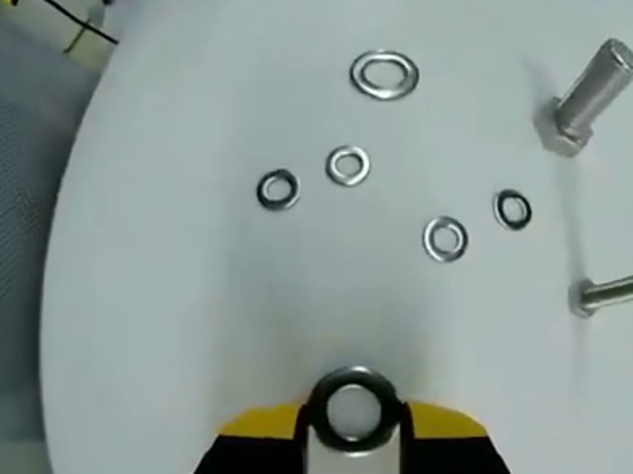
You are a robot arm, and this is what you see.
What's the depth of the large bolt near <588, 96> in this frame?
10.4 centimeters
Which is further off, pixel <365, 172> or pixel <321, 38>?
pixel <321, 38>
Is pixel <335, 372> set back farther from the camera than pixel <526, 91>? Reply YES or NO.
NO
Guess how far pixel <356, 135> is from the lens.
14.9 centimeters
What's the camera's distance to pixel <122, 7>?
22.1 centimeters
Distance of pixel <460, 178> from the lens?
13.8 centimeters
Could you work out the distance between the large bolt near <588, 96> and pixel <122, 7>?
34.6 centimeters
